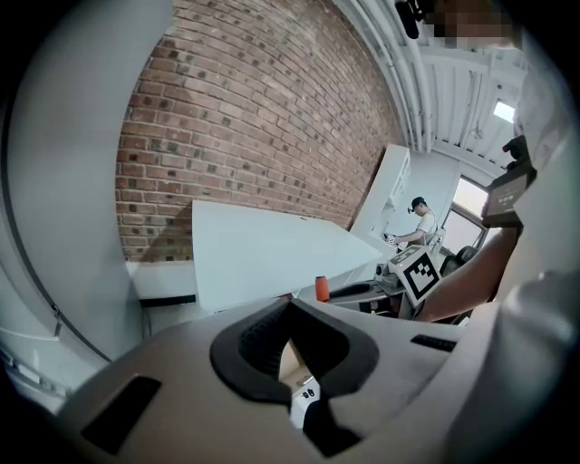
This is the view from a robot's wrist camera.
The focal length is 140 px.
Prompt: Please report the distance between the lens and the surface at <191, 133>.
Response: Approximately 45.1 centimetres

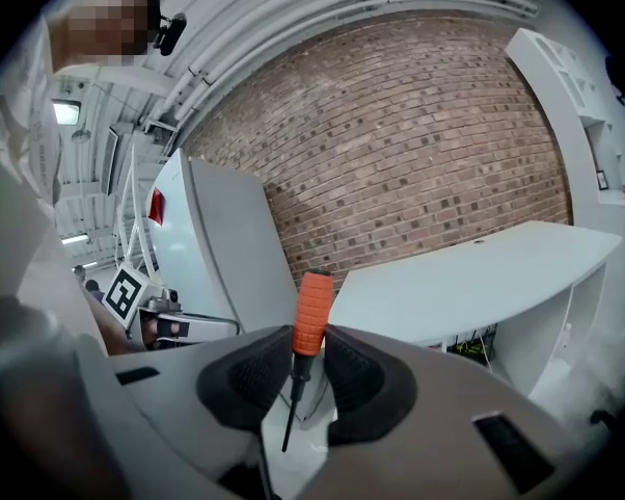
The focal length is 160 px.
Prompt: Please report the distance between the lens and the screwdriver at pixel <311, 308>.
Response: Approximately 10.9 centimetres

